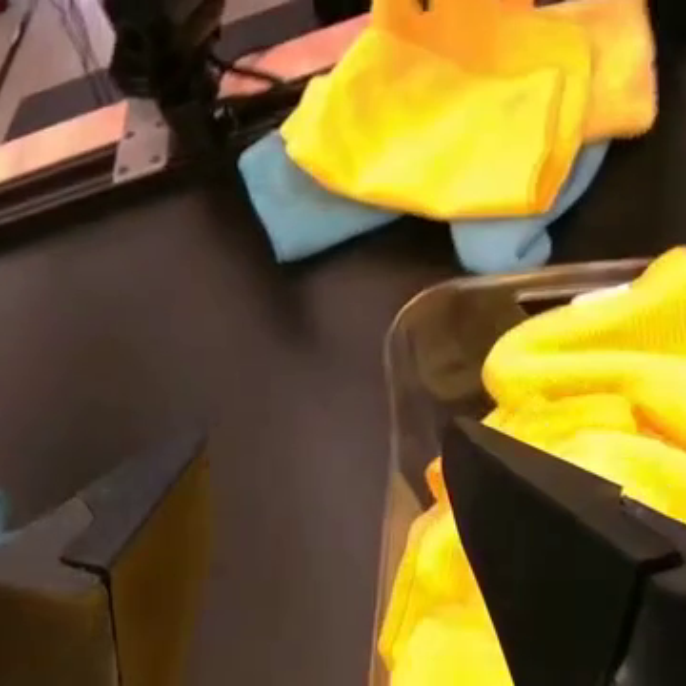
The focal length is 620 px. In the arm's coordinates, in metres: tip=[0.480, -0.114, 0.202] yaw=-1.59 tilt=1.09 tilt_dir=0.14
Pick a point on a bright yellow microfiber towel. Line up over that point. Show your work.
Bright yellow microfiber towel: pixel (443, 126)
Going straight down, the gripper lands at: (409, 620)
Offset right in the image ≈ 0.058 m
Offset up in the image ≈ 0.299 m
Image right, in the arm's axes = (cos(yaw), sin(yaw)) = (cos(-1.59), sin(-1.59)) = (-0.019, -1.000)
Image up, in the arm's axes = (-sin(yaw), cos(yaw)) = (1.000, -0.019)
Move = offset right · image right + offset up · image up = 0.058 · (-0.019, -1.000) + 0.299 · (1.000, -0.019) = (0.298, -0.064) m
New position = tip + move = (0.480, -0.114) + (0.298, -0.064) = (0.778, -0.178) m
Length of the move = √(0.298² + (-0.064)²) = 0.305 m
Lined up already (within 0.02 m)? 0.305 ≥ 0.02, so no
